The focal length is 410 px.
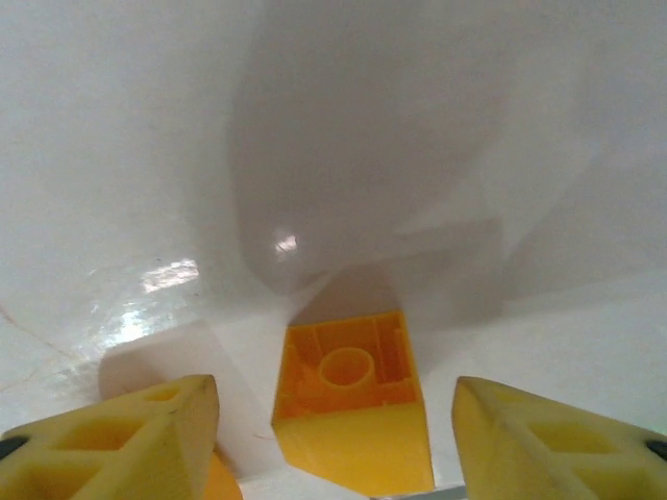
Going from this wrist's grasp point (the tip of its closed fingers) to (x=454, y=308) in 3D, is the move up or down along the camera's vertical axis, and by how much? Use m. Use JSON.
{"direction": "up", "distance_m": 0.018}

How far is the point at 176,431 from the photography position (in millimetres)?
71

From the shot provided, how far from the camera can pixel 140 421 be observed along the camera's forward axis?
7.1 cm

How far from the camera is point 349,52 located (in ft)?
0.254

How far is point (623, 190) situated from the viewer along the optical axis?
90 millimetres

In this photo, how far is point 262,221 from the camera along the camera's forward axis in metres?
0.095

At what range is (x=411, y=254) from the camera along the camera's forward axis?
0.098 metres

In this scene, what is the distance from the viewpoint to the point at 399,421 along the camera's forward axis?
83mm

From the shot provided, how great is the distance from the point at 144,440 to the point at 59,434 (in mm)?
14

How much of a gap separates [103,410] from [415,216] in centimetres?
7.3

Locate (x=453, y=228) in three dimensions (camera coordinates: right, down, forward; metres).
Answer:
(0.028, -0.005, 0.095)

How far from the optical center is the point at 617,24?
75mm

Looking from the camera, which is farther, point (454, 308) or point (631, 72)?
point (454, 308)

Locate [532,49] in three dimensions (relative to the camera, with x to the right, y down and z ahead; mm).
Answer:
(38, -38, 77)

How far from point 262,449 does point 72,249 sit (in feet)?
0.280

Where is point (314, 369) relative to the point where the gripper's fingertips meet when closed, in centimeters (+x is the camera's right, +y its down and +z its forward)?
(-0.6, -0.4, 0.7)

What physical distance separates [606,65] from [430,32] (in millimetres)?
35

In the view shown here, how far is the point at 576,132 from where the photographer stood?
0.276ft

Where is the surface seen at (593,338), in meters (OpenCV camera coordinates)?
(0.071, 0.024, 0.111)

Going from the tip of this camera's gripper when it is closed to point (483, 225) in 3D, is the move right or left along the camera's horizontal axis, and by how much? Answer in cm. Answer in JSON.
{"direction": "right", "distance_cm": 3.4}

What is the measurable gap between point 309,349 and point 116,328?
5.3cm

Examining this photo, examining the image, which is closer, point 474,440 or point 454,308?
point 474,440

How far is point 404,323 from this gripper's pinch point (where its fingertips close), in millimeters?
24

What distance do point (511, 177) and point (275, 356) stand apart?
0.249 ft
